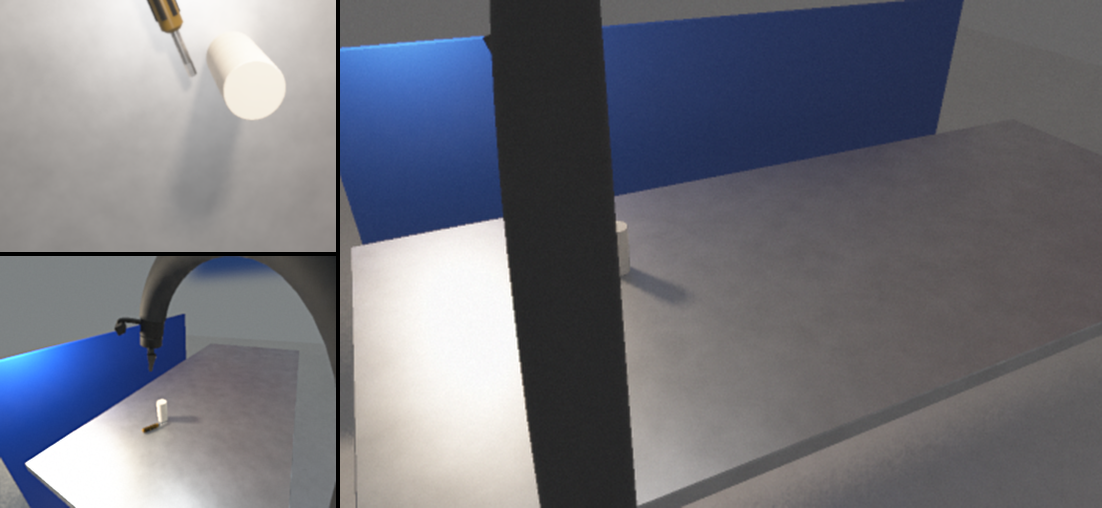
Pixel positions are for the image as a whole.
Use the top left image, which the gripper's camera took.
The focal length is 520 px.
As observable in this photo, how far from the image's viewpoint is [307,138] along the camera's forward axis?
1.280 feet

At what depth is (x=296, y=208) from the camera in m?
0.413

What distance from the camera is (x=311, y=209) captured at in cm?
41.4

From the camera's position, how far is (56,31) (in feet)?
1.151

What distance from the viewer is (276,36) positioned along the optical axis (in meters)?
0.360

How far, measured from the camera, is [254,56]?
291 mm

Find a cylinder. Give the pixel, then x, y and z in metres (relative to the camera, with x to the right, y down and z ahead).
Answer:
[245, 76], at (0.044, -0.028, 0.287)

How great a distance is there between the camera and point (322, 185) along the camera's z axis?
16.01 inches

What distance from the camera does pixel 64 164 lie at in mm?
388
